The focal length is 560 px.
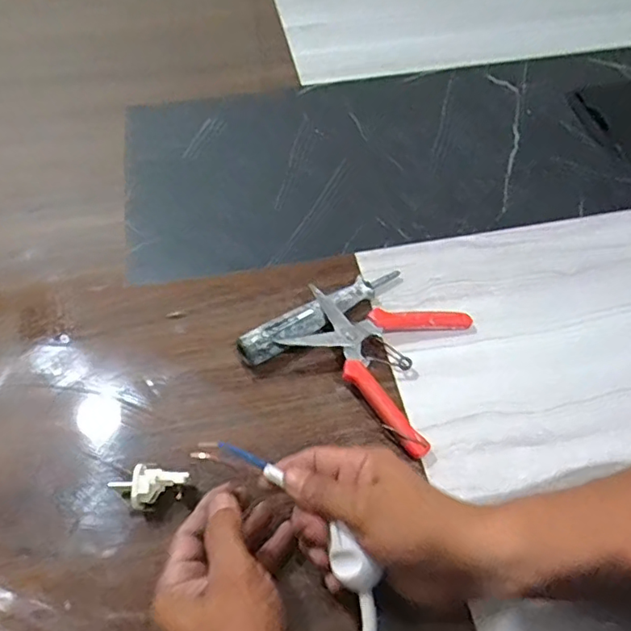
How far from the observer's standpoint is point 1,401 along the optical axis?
47.1cm

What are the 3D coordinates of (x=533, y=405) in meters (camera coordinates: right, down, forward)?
(0.180, 0.074, 0.460)

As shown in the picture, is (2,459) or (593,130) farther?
(593,130)

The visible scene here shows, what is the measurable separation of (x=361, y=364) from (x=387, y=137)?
0.34 metres

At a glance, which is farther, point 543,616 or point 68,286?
point 68,286

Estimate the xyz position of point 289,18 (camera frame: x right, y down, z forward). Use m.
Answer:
(-0.054, -0.614, 1.152)

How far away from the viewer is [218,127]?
26.97 inches

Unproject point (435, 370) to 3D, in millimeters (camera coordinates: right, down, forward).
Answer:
(103, 48, 480)

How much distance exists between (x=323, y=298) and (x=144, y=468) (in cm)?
20.4

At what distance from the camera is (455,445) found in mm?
439

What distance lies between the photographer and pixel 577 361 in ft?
1.59

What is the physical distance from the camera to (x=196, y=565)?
13.11 inches

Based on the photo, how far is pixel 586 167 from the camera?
2.028 feet

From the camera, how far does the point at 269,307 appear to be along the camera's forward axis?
52.6cm

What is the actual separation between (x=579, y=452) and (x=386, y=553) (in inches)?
8.15

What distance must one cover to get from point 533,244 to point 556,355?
0.419 ft

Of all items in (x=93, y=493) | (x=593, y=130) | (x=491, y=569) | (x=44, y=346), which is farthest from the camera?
(x=593, y=130)

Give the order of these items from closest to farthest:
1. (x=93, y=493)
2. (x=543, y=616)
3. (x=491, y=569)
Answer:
(x=491, y=569) → (x=543, y=616) → (x=93, y=493)

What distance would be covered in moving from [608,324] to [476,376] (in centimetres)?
13.9

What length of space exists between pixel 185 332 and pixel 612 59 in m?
0.64

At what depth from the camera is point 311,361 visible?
48.9 centimetres

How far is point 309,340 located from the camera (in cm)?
47.2

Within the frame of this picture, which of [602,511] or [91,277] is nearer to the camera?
[602,511]
